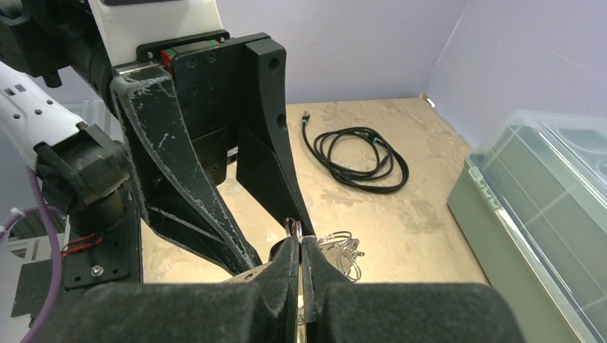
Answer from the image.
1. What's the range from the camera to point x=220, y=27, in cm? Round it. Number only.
17
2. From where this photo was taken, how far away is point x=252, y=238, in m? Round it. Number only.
0.48
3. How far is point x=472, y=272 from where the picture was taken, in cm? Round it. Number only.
50
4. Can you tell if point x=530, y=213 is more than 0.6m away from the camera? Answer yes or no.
No
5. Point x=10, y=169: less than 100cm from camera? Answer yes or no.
Yes
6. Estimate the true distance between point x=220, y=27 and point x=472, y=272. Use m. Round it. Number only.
0.52
